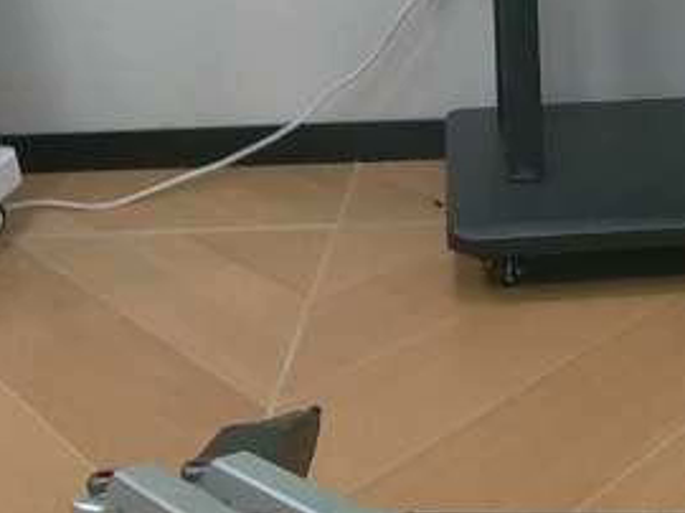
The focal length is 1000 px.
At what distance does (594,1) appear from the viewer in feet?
4.281

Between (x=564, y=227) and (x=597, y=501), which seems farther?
(x=564, y=227)

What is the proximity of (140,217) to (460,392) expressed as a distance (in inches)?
23.93

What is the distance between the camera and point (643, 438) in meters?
0.771

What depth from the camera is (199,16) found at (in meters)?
1.402

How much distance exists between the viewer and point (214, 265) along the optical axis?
3.818ft

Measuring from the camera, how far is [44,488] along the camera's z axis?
81.2 centimetres

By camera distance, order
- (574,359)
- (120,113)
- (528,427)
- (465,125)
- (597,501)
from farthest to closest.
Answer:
(120,113), (465,125), (574,359), (528,427), (597,501)

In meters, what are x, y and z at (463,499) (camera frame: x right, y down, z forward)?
(0.090, 0.178, 0.734)

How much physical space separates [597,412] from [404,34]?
2.363 feet

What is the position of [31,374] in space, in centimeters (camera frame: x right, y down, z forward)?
(-27.9, 10.7, 97.6)

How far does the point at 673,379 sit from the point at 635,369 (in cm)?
3.6

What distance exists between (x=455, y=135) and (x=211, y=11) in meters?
0.403

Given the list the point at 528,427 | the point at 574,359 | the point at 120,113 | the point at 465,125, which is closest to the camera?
the point at 528,427

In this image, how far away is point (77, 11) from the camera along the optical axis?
4.671 feet

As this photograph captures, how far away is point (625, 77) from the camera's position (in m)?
1.339

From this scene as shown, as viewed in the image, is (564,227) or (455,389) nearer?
(455,389)

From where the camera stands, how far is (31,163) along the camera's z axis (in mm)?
1517

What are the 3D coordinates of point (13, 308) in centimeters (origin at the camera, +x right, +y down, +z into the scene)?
(-33.8, 5.3, 111.5)

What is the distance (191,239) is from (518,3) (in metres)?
0.490

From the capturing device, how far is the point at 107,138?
149.2 centimetres

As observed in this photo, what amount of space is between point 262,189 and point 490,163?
37.0 cm
